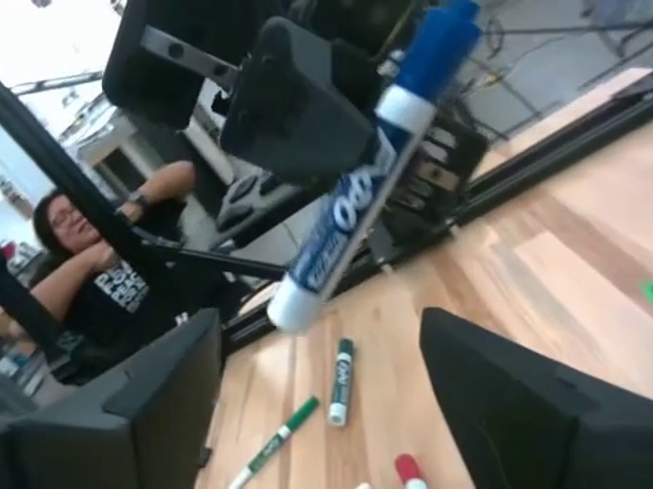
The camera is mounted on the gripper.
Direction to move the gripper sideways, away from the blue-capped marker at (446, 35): left.
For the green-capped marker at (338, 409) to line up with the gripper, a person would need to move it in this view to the left.
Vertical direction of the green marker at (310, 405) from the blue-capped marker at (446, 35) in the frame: down
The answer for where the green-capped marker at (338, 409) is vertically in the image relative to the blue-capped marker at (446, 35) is down.
